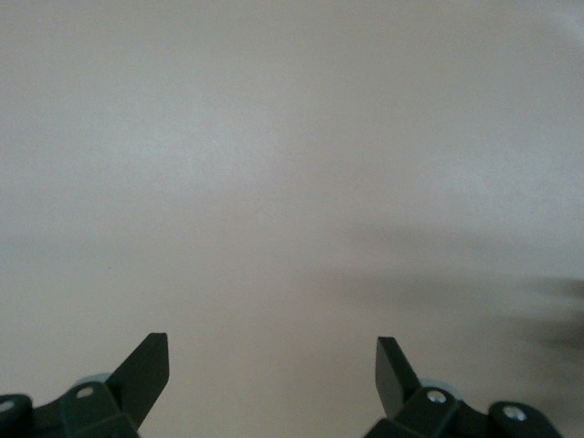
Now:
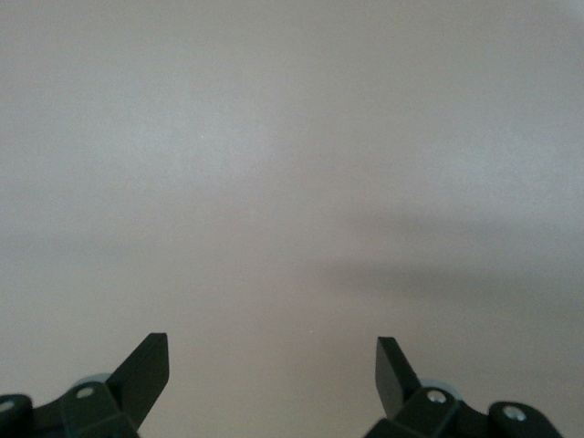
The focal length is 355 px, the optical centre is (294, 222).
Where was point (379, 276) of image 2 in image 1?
[381, 280]
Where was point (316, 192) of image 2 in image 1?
[322, 197]
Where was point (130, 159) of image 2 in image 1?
[144, 161]
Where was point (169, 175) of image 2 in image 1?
[180, 178]
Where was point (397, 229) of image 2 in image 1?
[399, 234]
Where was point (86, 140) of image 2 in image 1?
[101, 143]
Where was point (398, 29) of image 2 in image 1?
[403, 44]
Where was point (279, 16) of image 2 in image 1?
[291, 29]
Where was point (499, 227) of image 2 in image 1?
[497, 234]
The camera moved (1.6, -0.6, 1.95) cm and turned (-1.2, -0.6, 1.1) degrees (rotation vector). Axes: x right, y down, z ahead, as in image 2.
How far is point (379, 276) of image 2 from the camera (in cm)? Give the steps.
Match in image 1: (381, 280)
Lens distortion: small
Without the rotation = (381, 280) rotated by (1.2, 0.6, -1.1) degrees = (386, 271)
Disparity in x = 386 − 379 = 7 px, too small to triangulate
Depth ≈ 54.5 cm
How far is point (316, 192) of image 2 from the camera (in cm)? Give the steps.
Match in image 1: (322, 197)
Lens distortion: small
Without the rotation = (322, 197) rotated by (1.2, 0.6, -1.1) degrees = (325, 189)
Disparity in x = 325 − 316 = 9 px, too small to triangulate
Depth ≈ 53.4 cm
